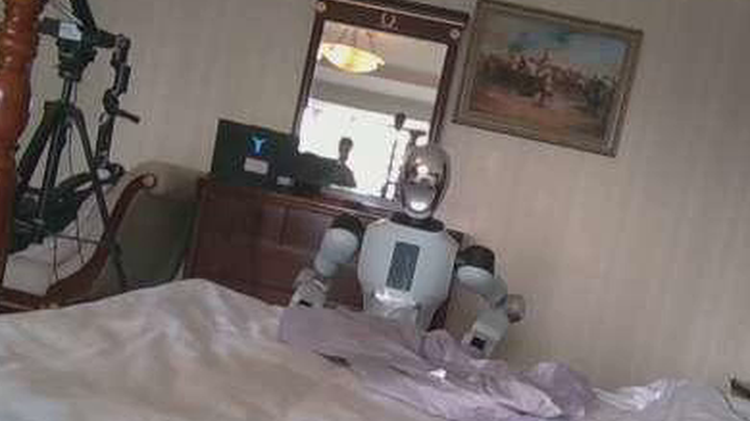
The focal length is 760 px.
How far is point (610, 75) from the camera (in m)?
3.604
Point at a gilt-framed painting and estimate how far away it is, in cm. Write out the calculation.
Position in the image: (547, 75)
Edge pixels: (465, 58), (627, 93)
Size in pixels = sqrt((627 - 465)^2 + (93 - 58)^2) = 166 px
Real size: about 79.4 cm
Distance from the camera = focal length * real size / size in pixels = 760 * 79.4 / 166 = 363.5 cm
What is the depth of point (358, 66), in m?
3.615
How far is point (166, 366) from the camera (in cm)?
103.7
